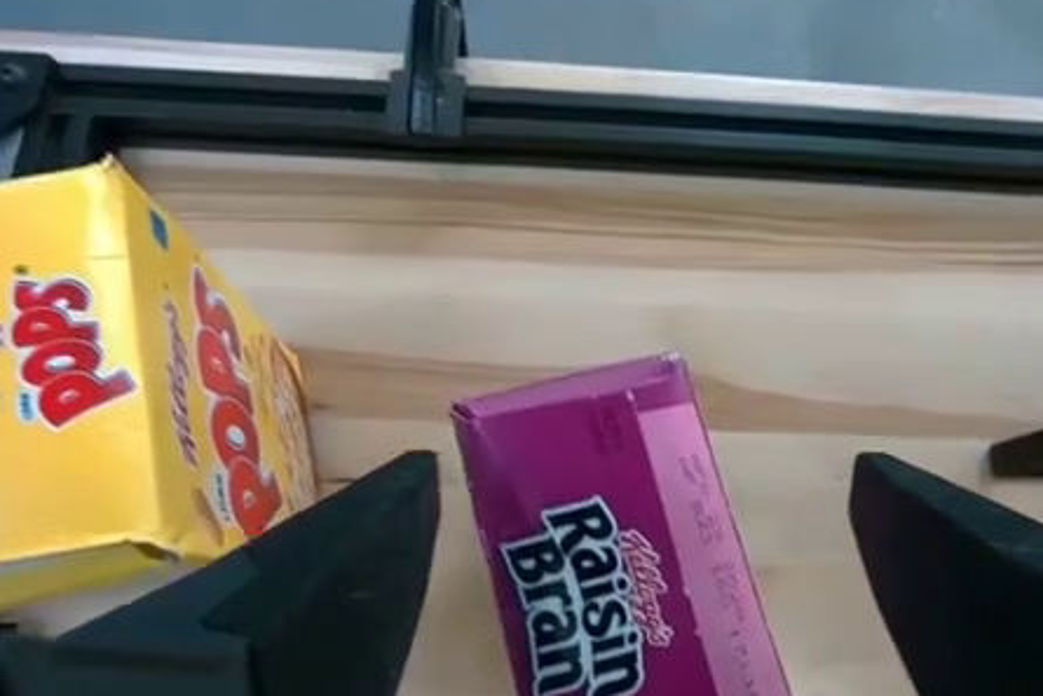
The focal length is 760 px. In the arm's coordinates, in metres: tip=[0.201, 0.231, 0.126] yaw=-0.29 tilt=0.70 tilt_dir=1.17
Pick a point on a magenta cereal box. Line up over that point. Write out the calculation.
Magenta cereal box: at (629, 551)
Spot straight below the gripper: (641, 505)
Offset right in the picture ≈ -0.002 m
Offset up in the picture ≈ -0.007 m
Picture right, in the arm's axes = (cos(yaw), sin(yaw)) = (cos(-0.29), sin(-0.29)) = (0.958, -0.286)
Picture up, in the arm's axes = (-sin(yaw), cos(yaw)) = (0.286, 0.958)
Move = offset right × picture right + offset up × picture up = -0.002 × (0.958, -0.286) + (-0.007) × (0.286, 0.958) = (-0.004, -0.006) m
New position = tip + move = (0.201, 0.231) + (-0.004, -0.006) = (0.197, 0.225) m
Length of the move = √((-0.004)² + (-0.006)²) = 0.007 m
Lined up before the move (within 0.02 m)? 0.007 < 0.02, so yes
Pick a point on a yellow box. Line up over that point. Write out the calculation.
Yellow box: at (66, 399)
Spot straight below the gripper: (641, 505)
Offset right in the picture ≈ -0.091 m
Offset up in the picture ≈ 0.015 m
Picture right, in the arm's axes = (cos(yaw), sin(yaw)) = (cos(-0.29), sin(-0.29)) = (0.958, -0.286)
Picture up, in the arm's axes = (-sin(yaw), cos(yaw)) = (0.286, 0.958)
Move = offset right × picture right + offset up × picture up = -0.091 × (0.958, -0.286) + 0.015 × (0.286, 0.958) = (-0.083, 0.040) m
New position = tip + move = (0.201, 0.231) + (-0.083, 0.040) = (0.118, 0.271) m
Length of the move = √((-0.083)² + 0.040²) = 0.092 m
Lined up before the move (within 0.02 m)? 0.092 ≥ 0.02, so no
